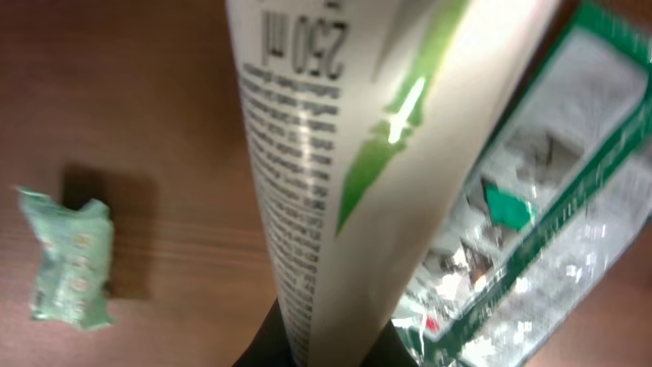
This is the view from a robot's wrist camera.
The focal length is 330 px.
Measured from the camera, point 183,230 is 28.4 centimeters away.
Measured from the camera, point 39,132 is 27.9 centimeters away.
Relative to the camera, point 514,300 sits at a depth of 25.9 centimeters.
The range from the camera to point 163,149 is 27.2 centimeters.
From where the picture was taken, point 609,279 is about 25.8 centimeters away.
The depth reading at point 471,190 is 24.4 centimeters.
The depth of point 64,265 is 24.6 centimeters.
